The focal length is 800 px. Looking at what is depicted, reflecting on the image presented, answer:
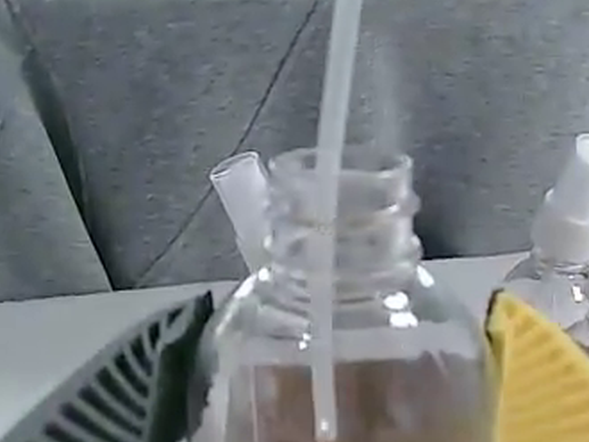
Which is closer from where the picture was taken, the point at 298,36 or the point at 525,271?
the point at 525,271

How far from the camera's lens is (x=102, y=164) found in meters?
0.444

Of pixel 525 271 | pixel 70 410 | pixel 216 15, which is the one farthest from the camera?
pixel 216 15

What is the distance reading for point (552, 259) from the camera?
0.276m

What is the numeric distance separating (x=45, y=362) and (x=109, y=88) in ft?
0.495

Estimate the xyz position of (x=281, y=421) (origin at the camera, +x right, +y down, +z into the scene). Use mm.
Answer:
(-2, 25, 102)

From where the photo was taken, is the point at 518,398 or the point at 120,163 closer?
the point at 518,398

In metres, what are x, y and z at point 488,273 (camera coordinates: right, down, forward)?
(0.117, 0.032, 0.488)

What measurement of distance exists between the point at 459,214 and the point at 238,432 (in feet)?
1.343

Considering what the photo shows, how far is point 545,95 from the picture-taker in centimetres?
45.3

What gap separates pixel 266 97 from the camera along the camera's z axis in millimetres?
434

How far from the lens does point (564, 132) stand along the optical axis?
0.466 meters

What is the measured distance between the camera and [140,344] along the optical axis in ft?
0.355

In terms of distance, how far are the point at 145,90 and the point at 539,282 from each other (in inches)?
9.28

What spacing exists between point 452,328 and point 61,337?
0.395 m

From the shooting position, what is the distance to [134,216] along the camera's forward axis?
46.1 centimetres

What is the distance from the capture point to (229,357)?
0.348ft

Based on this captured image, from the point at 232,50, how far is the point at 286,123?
5.2 cm

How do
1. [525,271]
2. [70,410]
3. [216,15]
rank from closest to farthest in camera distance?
1. [70,410]
2. [525,271]
3. [216,15]

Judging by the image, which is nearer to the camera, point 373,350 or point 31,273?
point 373,350

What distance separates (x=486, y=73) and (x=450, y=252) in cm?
12.3

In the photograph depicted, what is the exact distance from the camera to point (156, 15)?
40.3 centimetres

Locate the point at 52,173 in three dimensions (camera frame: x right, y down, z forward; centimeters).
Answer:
(-13.2, -2.6, 44.1)
